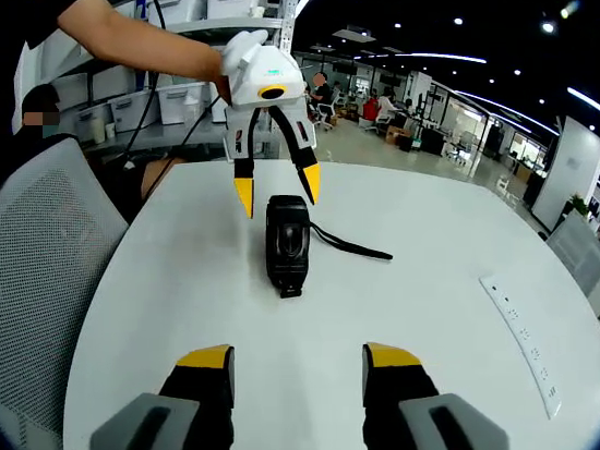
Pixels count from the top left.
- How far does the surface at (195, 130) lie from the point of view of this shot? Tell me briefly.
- The range from the camera to the surface at (195, 130) is 38.1in.
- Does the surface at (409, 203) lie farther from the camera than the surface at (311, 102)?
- No
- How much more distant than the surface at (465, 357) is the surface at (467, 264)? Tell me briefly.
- The surface at (467, 264) is more remote from the camera than the surface at (465, 357) by 5.6in.
